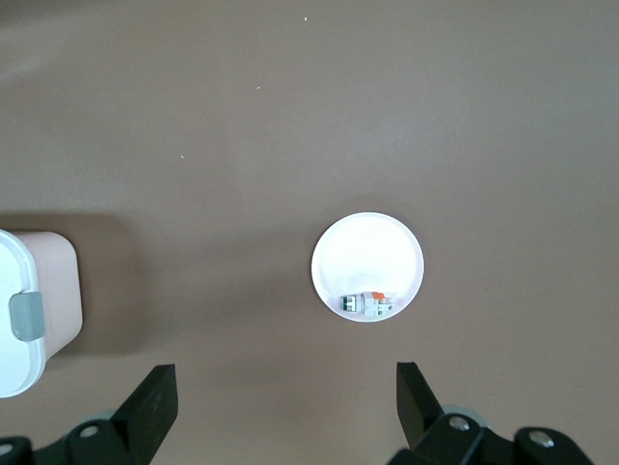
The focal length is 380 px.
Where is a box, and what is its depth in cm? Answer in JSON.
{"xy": [28, 310], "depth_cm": 49.1}
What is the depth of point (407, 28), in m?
0.589
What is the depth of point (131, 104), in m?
0.610
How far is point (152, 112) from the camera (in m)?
0.612
